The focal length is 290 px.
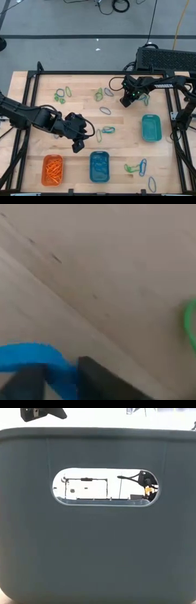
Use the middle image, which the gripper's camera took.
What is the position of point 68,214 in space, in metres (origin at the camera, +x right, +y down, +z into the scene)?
(-0.010, -0.028, 0.095)

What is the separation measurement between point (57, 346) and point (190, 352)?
46 millimetres

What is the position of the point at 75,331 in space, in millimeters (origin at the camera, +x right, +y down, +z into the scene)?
(-8, 10, 100)

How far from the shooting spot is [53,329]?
0.098m

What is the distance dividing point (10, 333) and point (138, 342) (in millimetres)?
45

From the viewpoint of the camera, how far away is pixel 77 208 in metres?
0.096

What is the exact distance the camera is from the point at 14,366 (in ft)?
0.312

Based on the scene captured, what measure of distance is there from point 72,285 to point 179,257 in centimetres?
3.7

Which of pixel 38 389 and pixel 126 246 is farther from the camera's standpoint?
pixel 126 246

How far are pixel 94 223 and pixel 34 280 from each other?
0.027 meters

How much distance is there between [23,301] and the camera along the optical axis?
0.312 feet

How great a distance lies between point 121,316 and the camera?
0.335ft

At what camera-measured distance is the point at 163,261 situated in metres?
0.103

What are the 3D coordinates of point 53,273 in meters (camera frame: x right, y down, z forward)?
(-0.015, -0.010, 0.096)

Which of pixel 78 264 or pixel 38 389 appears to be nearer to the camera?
pixel 38 389

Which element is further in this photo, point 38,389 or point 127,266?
point 127,266

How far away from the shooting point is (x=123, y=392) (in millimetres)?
78

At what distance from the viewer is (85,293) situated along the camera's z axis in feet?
0.325

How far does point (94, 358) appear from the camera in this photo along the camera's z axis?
10.2cm

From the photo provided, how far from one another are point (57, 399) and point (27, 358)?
0.019m

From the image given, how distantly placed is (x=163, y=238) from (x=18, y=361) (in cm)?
6.4
